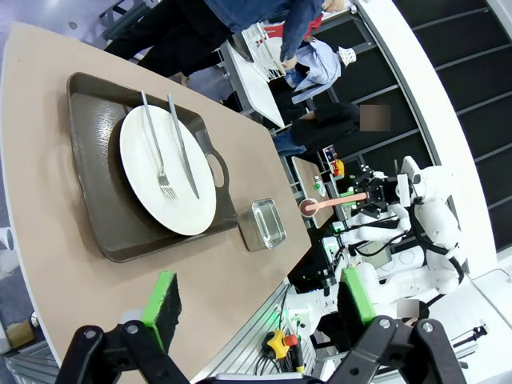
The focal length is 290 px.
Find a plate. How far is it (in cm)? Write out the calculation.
Location: (187, 215)
Endpoints: (133, 109), (201, 232)
Size in pixels = sqrt((201 - 133)^2 + (232 - 109)^2) = 141 px
Actual size ≈ 25.0 cm
Depth = focal length * actual size / size in pixels = 290 * 25.0 / 141 = 51.4 cm
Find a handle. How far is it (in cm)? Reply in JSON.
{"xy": [146, 107], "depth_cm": 47.3}
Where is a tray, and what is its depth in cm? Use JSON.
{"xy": [126, 232], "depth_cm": 38.6}
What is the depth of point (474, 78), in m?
3.61
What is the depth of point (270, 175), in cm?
111.1
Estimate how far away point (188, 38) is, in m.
1.06
